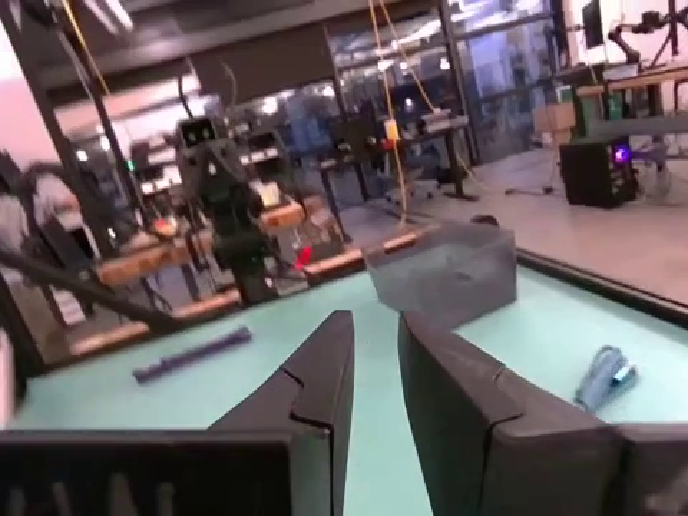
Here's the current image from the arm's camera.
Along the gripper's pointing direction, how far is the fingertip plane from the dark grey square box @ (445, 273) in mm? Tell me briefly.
Estimated 372 mm.
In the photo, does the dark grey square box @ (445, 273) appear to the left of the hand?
no
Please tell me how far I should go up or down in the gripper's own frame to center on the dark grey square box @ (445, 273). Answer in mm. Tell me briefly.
It's 139 mm down in the gripper's frame.
